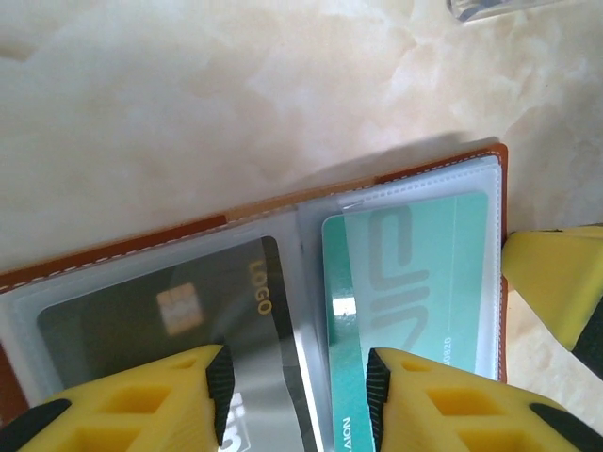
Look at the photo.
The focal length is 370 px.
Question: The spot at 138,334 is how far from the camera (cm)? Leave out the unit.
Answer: 8.5

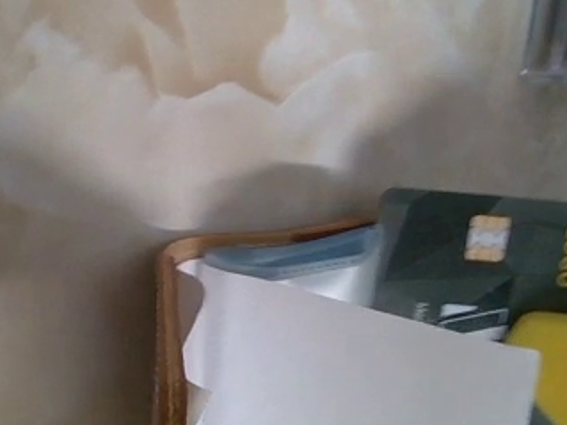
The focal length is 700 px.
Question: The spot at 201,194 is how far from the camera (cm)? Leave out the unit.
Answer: 14.6

